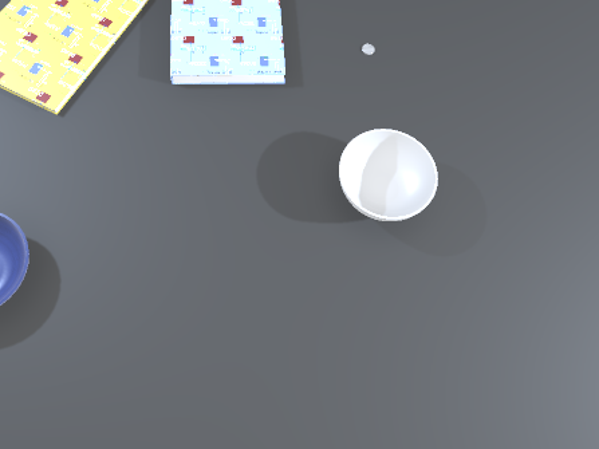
Prompt: Looking at this photo, what's the depth of the surface at (138, 321)?
Response: ~647 millimetres

Prompt: Estimate, in the real 3D scene, the distance from the surface at (121, 16) to the book @ (225, 18).
Response: ~151 millimetres

Prompt: From the camera, how far is the book @ (225, 18)?
Response: ~788 millimetres

Prompt: Quick one: depth of the surface at (382, 164)?
Response: ~743 millimetres

Prompt: Distance between the surface at (224, 3) and the surface at (382, 164) please
Response: ~337 millimetres

Prompt: I need to know which is nearer the camera, the surface at (224, 3) or the surface at (556, 335).
Response: The surface at (556, 335)

